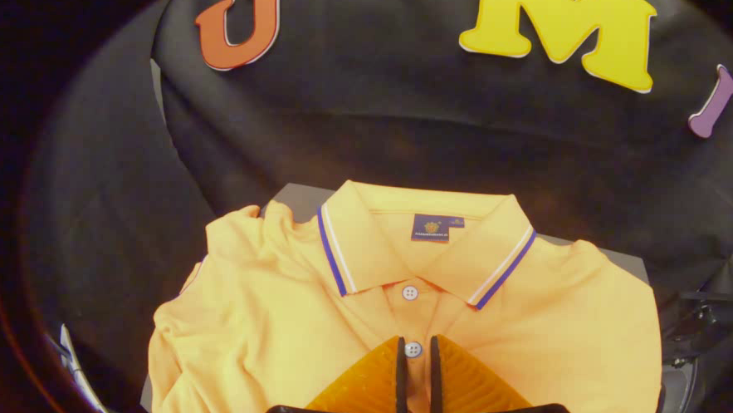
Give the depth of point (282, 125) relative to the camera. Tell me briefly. Approximately 71.6cm.
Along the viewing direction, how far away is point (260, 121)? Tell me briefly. About 72.3cm.
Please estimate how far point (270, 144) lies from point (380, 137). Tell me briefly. Looks like 34.6cm.
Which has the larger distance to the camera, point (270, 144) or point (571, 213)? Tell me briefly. My answer is point (270, 144).
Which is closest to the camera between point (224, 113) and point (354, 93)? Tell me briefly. Point (354, 93).
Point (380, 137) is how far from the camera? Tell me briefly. About 65.9cm from the camera.
